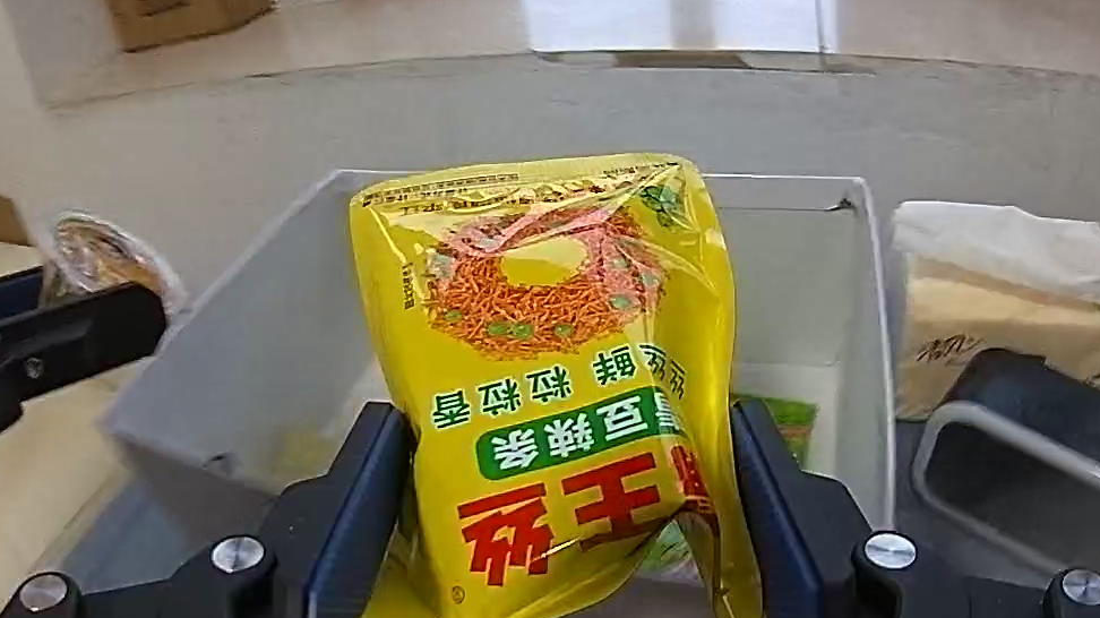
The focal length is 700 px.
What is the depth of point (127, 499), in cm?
34.1
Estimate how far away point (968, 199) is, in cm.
42.2
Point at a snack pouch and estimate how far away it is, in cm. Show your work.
Location: (548, 311)
Opposite edges: (398, 405), (727, 392)
Size in pixels = sqrt((727 - 398)**2 + (405 - 392)**2) = 329 px
Real size ~ 5.6 cm
Depth = focal length * real size / size in pixels = 700 * 5.6 / 329 = 11.9 cm
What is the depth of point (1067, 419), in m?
0.219
